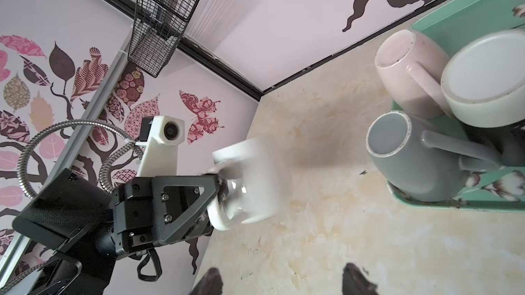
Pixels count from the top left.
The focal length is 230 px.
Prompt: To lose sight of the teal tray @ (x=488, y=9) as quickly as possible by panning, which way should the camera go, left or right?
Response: left

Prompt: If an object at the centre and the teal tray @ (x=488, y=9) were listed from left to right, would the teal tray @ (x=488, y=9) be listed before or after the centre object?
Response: after

